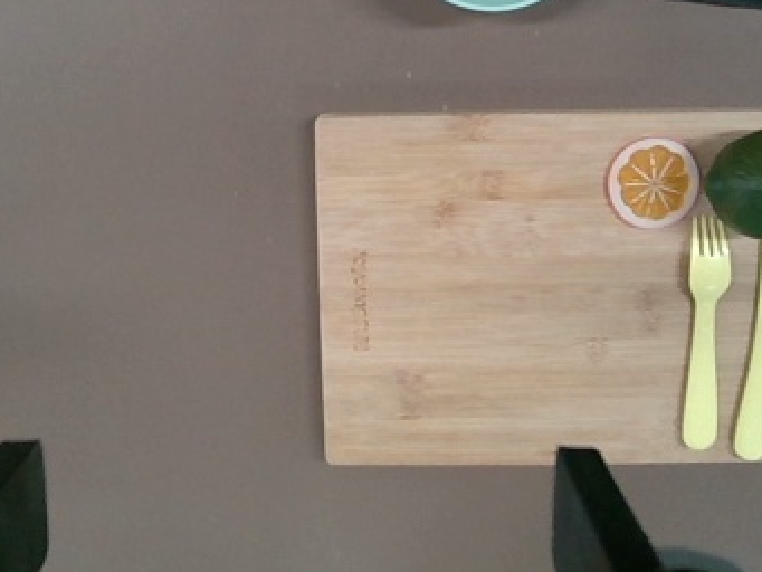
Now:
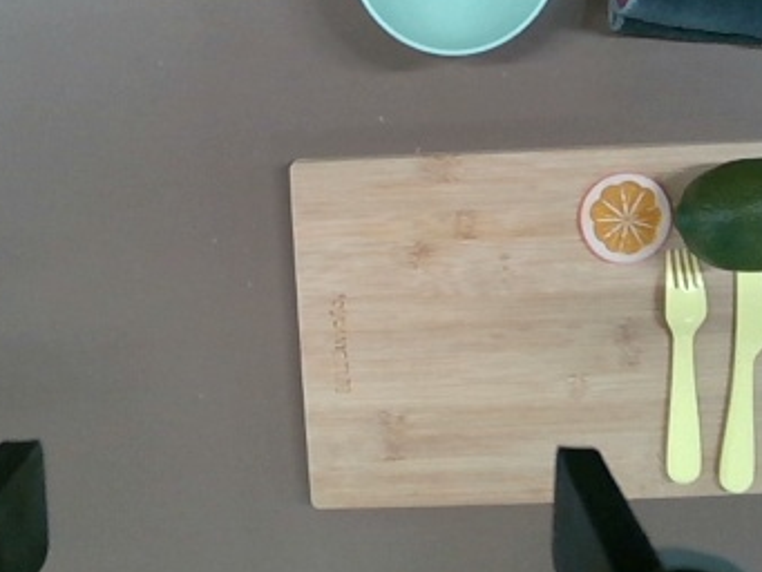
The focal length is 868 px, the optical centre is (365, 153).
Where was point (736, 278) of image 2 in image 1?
[761, 246]
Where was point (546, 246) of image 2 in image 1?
[572, 209]
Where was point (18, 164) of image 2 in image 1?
[37, 110]
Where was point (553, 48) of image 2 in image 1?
[586, 7]
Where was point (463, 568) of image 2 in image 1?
[474, 527]
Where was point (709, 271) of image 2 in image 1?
[735, 239]
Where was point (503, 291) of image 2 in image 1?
[527, 253]
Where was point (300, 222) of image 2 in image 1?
[324, 177]
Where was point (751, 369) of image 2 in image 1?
out of view
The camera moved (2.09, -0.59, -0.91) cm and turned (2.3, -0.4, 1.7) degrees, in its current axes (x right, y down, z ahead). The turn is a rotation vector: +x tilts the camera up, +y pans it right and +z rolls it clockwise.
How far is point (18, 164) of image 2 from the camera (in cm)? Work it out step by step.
In image 1: (37, 110)
Lens distortion: small
Without the rotation = (37, 110) rotated by (-2.3, 0.4, -1.7) degrees = (44, 155)
Parallax in x = 44 - 18 = 26 px
Pixels from centre = 44 - 365 = -321 px
Depth = (focal length · move right - pixels from centre · move ahead) / parallax = (868 · 2.09 - (-321) · (-0.91)) / 26 = (1814.12 - 292.11) / 26 = 1522.01 / 26 = 58.5 cm
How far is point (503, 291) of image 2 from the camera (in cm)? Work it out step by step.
In image 1: (527, 253)
Lens distortion: small
Without the rotation = (527, 253) rotated by (-2.3, 0.4, -1.7) degrees = (538, 284)
Parallax in x = 538 - 503 = 35 px
Pixels from centre = 538 - 365 = 173 px
Depth = (focal length · move right - pixels from centre · move ahead) / parallax = (868 · 2.09 - 173 · (-0.91)) / 35 = (1814.12 - (-157.43)) / 35 = 1971.55 / 35 = 56.3 cm
